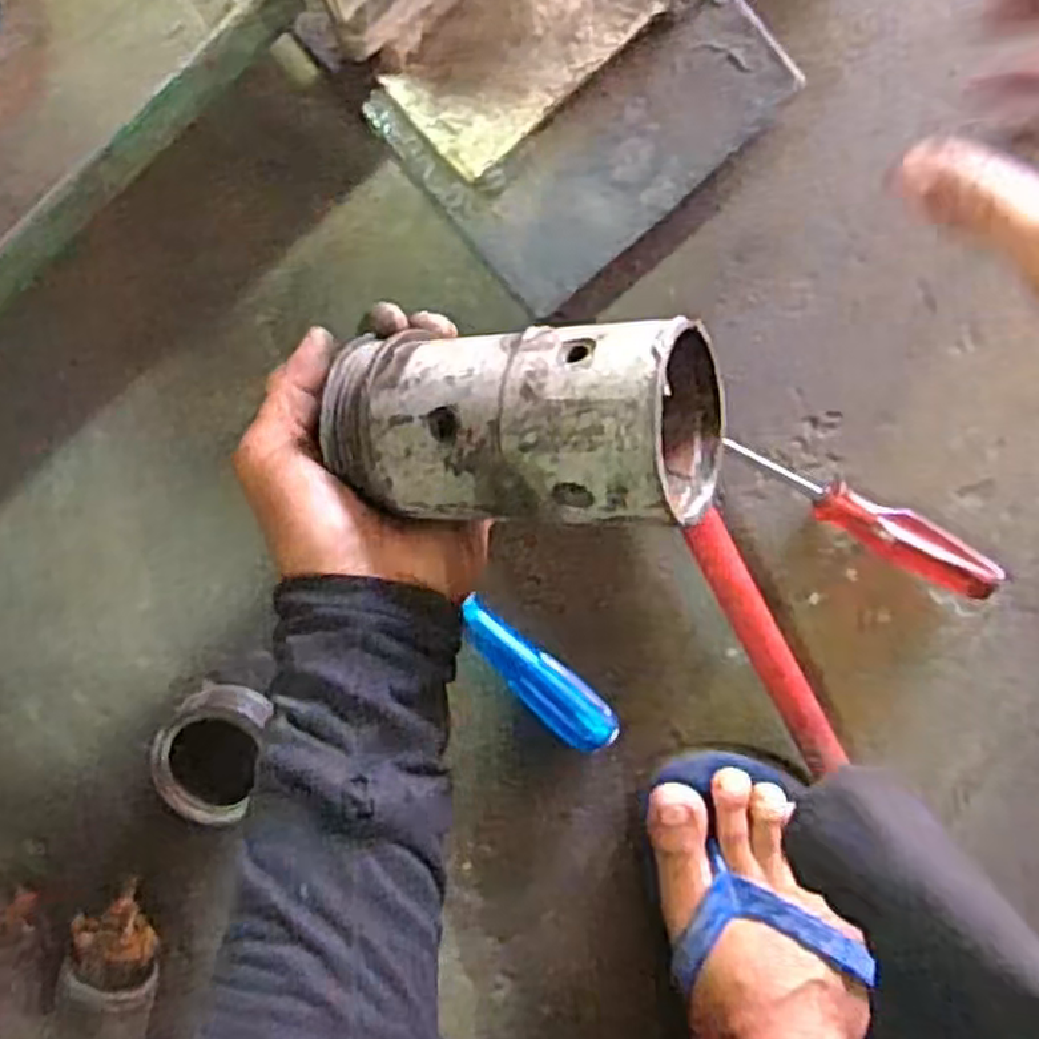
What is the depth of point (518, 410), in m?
0.314
